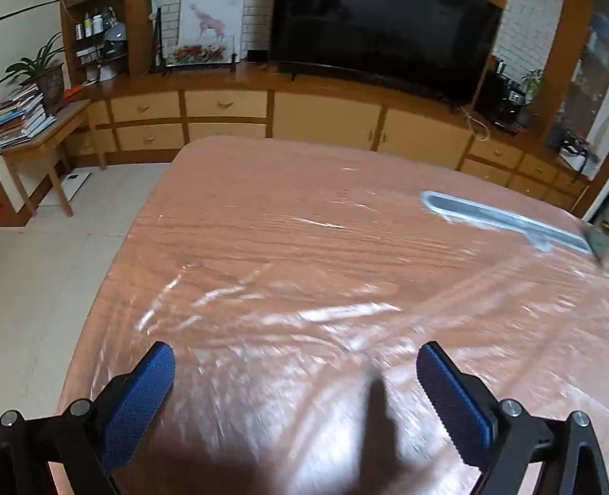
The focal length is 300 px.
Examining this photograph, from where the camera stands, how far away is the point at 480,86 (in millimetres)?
1356

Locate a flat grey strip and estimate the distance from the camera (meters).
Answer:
(503, 224), 0.232 meters

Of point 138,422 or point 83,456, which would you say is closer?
point 83,456

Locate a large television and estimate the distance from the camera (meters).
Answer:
[383, 25], 1.167 meters

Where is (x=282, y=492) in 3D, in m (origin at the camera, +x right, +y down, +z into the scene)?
(-0.008, 0.098, 0.088)

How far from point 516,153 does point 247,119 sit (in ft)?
5.451

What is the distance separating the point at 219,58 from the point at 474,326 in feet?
5.619

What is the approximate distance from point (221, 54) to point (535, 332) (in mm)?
1737

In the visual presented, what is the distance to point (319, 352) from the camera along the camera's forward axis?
13.5 centimetres

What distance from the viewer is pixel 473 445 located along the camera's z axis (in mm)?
59

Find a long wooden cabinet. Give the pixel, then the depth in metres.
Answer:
[320,111], 1.380 metres

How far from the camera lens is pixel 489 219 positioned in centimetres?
23.2

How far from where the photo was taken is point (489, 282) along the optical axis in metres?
0.181

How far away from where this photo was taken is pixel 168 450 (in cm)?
9.2

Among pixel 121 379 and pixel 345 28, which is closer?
pixel 121 379

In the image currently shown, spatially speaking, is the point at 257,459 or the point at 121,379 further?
the point at 257,459

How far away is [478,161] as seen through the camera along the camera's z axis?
61.30 inches

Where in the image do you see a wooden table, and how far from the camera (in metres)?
(297, 259), 0.172 metres

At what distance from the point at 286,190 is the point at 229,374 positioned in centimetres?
13.8

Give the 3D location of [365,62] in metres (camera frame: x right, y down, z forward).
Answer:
(0.330, -0.997, 1.334)

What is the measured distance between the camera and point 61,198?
1.104 m
